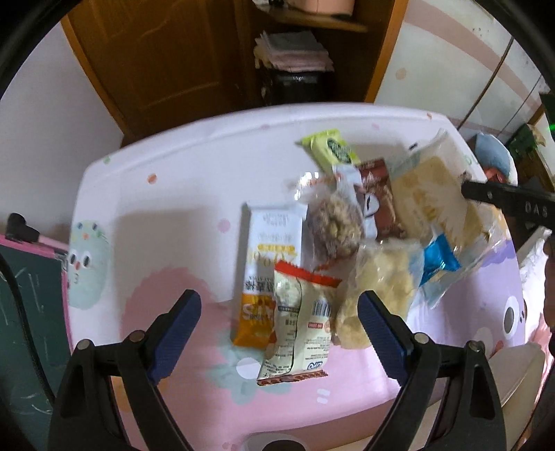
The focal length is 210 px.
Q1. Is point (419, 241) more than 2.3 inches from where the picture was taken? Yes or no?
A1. Yes

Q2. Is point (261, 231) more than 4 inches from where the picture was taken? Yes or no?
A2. Yes

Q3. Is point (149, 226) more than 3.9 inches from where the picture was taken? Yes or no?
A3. Yes

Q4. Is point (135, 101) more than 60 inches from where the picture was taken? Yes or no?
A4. No

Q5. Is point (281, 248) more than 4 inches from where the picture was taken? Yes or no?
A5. Yes

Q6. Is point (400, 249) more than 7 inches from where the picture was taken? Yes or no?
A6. No

